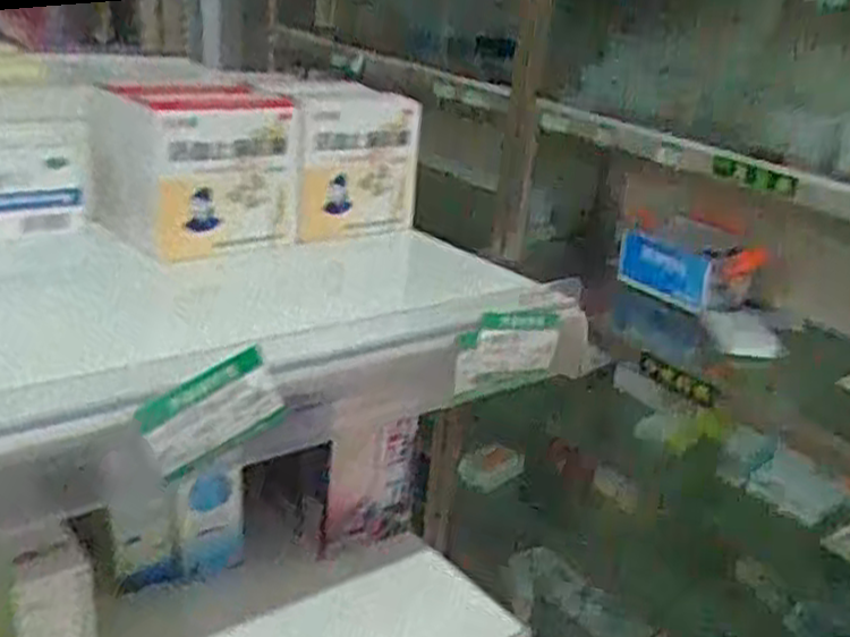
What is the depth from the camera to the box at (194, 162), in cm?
57.2
